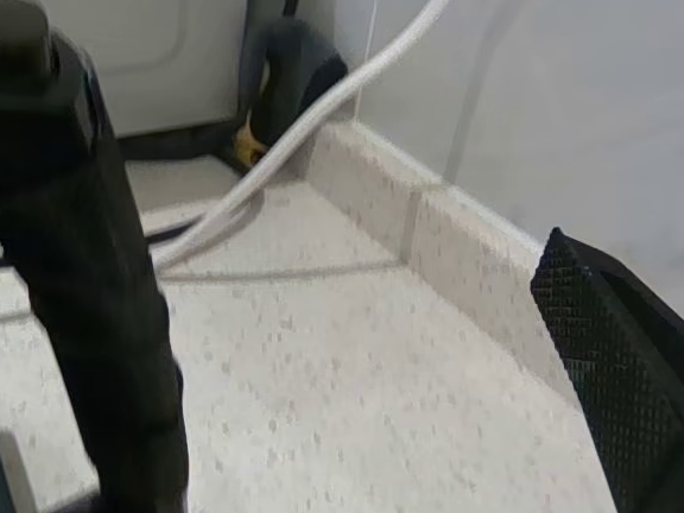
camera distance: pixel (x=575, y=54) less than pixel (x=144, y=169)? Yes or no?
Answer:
Yes.
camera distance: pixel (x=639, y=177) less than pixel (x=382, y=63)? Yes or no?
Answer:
Yes.
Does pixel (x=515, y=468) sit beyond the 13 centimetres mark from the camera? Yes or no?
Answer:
Yes.
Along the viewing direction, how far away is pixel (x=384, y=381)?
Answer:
Around 34.3 centimetres.
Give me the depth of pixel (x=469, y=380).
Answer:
Around 35.2 centimetres.
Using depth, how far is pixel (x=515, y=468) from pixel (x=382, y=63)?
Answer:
Around 19.0 centimetres.
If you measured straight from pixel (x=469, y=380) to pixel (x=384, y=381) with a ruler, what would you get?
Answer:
Around 3.8 centimetres.
